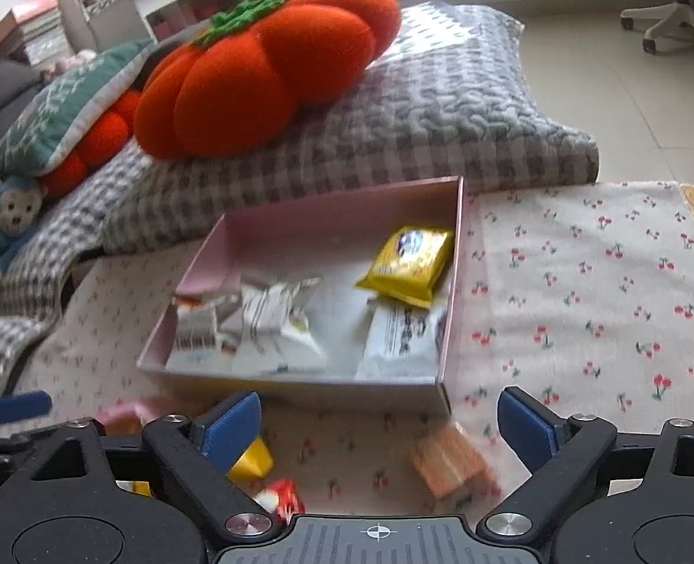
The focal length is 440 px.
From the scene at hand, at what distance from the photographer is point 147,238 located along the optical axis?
0.546 m

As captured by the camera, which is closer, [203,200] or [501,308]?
[501,308]

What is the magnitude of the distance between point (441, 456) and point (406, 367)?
0.068 metres

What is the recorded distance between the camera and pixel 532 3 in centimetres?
165.7

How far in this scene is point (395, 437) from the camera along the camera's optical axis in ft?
0.885

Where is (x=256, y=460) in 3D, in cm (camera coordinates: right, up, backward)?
(-5.8, -11.2, -26.0)

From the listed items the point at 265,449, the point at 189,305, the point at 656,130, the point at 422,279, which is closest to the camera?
the point at 265,449

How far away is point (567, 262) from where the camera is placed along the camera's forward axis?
31.5 centimetres

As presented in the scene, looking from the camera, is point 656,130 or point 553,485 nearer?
point 553,485

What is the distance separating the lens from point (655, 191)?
0.331 m

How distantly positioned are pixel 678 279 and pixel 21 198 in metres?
0.934

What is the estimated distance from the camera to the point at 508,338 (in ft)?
0.953

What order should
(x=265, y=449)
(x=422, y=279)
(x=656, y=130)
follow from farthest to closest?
(x=656, y=130) > (x=422, y=279) > (x=265, y=449)

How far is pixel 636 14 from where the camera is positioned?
126.6 cm

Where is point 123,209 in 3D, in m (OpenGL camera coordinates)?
(-0.311, 0.100, -0.555)

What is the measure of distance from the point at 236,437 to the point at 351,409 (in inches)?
7.25

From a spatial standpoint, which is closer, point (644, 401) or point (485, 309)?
point (644, 401)

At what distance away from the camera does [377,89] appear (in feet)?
1.567

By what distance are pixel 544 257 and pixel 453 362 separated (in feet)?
0.399

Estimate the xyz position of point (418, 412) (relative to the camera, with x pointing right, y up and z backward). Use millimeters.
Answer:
(44, -82, -269)

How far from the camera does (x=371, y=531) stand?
56 millimetres

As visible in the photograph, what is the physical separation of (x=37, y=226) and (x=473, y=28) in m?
0.811

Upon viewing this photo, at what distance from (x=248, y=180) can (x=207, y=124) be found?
0.266 ft
